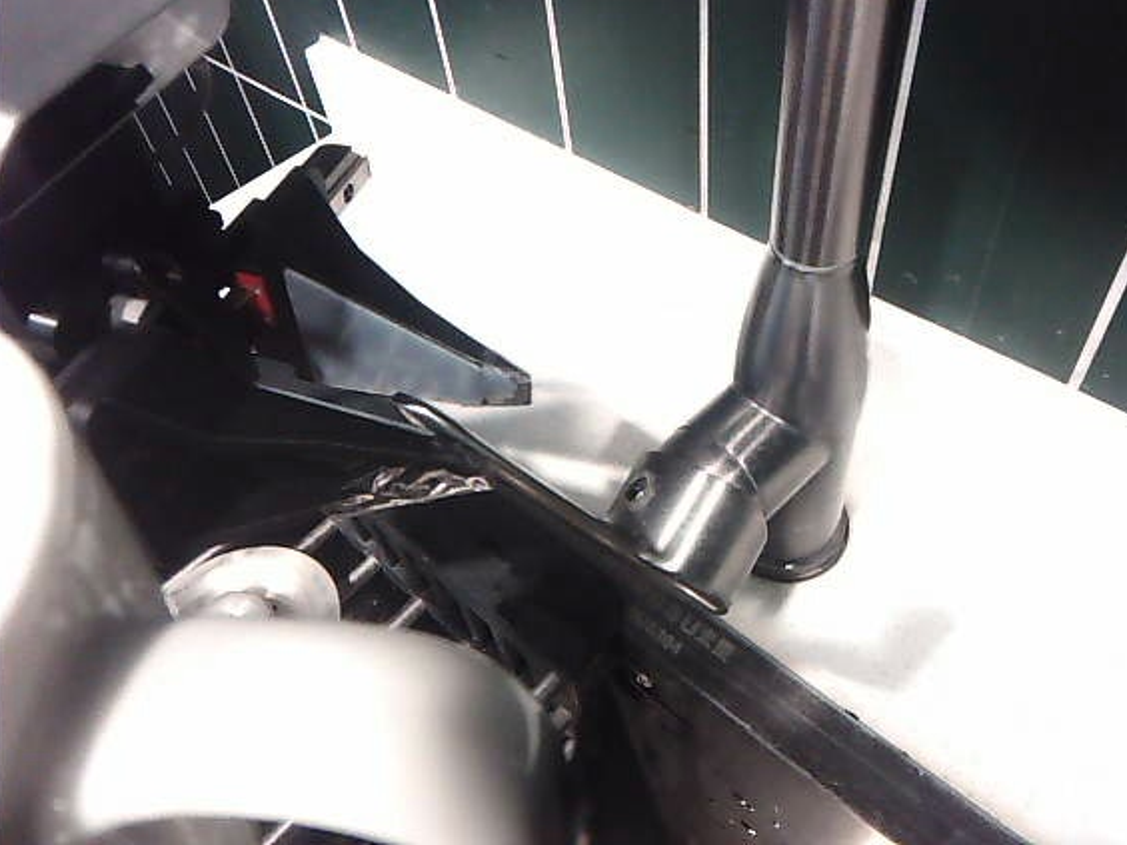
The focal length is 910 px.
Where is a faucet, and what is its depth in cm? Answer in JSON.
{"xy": [738, 496], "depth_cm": 25.9}
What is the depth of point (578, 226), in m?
0.415
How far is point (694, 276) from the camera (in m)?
0.374
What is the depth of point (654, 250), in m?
0.387
